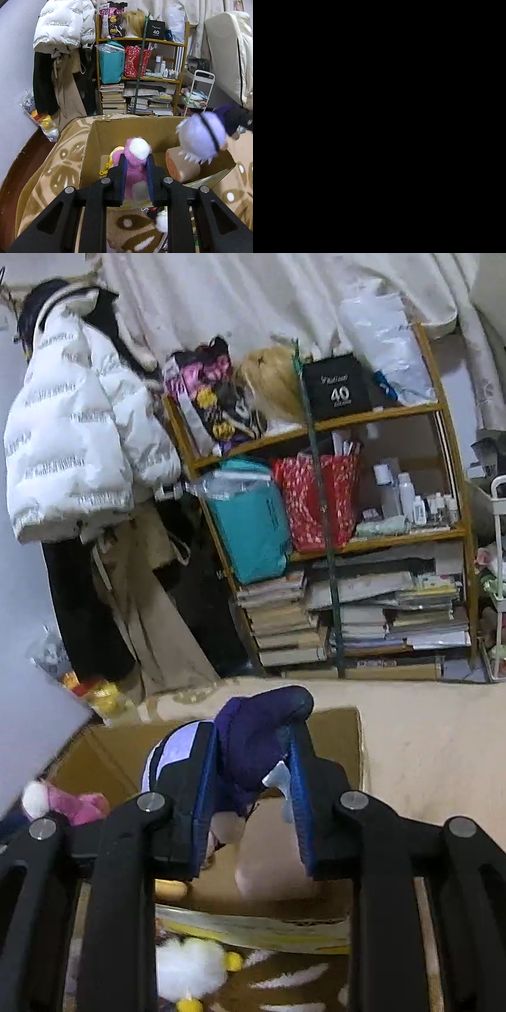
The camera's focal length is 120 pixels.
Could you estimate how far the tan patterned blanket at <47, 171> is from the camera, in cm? 26 centimetres
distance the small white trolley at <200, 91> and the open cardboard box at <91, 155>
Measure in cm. 114 centimetres
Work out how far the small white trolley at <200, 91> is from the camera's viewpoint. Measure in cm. 95 centimetres
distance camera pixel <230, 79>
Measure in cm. 59 centimetres
